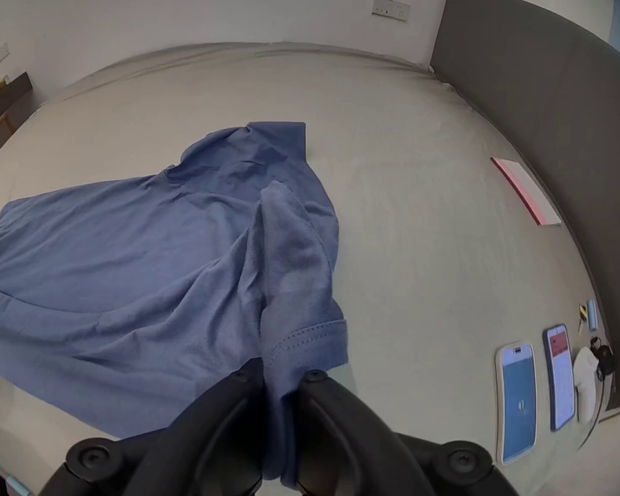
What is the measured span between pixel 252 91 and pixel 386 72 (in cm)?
55.4

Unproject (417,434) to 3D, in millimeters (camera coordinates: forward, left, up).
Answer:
(186, -114, -182)

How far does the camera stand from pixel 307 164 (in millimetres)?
351

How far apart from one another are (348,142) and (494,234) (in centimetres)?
29.9

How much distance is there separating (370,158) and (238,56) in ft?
2.367

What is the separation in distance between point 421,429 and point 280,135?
40.3 centimetres

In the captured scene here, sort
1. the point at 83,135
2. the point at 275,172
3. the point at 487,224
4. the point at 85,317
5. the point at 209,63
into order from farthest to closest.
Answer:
the point at 209,63 > the point at 83,135 > the point at 487,224 > the point at 275,172 > the point at 85,317

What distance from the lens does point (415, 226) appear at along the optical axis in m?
0.323

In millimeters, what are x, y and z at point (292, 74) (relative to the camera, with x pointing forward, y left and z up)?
(597, 38, 500)

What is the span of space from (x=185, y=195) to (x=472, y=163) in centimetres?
56.1

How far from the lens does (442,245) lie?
0.312 m

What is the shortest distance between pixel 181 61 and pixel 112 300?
36.99 inches

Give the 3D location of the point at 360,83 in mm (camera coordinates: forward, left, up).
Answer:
(611, -158, 477)

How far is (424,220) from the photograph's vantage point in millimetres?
332

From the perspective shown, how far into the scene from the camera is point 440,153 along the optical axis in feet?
1.464

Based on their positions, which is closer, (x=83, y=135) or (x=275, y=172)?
(x=275, y=172)

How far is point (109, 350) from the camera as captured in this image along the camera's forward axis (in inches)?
6.66

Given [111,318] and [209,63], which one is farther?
[209,63]

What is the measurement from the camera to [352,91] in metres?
0.564

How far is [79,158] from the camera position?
339 millimetres

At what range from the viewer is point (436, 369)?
8.77 inches

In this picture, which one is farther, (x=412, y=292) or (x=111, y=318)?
(x=412, y=292)

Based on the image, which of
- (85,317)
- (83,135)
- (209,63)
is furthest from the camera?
(209,63)
